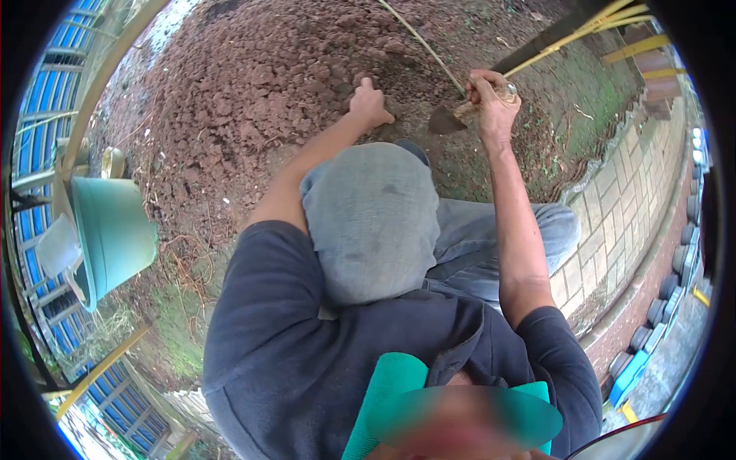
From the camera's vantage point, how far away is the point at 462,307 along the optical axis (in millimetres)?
229

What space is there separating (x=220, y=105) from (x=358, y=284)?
0.628 meters

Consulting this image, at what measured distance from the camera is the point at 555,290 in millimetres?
692

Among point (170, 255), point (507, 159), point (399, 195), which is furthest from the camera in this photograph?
point (170, 255)

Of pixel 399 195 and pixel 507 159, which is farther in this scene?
pixel 507 159

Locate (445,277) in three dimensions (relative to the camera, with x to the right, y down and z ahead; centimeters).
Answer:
(16.4, 10.0, 42.4)

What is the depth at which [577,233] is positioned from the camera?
1.054 feet

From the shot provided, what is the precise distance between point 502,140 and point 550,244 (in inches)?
8.72

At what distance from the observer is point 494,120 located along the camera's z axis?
0.873ft

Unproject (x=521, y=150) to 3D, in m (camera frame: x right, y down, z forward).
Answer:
(0.422, -0.196, 0.485)

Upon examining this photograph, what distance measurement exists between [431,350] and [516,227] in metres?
0.221

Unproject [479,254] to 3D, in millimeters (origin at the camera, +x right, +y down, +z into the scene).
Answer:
(233, 56, 412)

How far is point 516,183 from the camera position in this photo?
0.903 feet

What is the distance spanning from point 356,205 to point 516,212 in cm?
25.4

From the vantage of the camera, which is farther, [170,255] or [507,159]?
[170,255]

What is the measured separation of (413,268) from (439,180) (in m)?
0.392

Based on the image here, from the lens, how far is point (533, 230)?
268mm

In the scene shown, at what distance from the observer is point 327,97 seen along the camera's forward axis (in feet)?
1.686

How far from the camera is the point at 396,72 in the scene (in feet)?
1.703

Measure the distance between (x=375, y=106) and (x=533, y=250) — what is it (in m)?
0.388

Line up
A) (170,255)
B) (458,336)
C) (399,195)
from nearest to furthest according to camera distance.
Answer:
(399,195) → (458,336) → (170,255)

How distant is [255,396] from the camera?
0.341ft
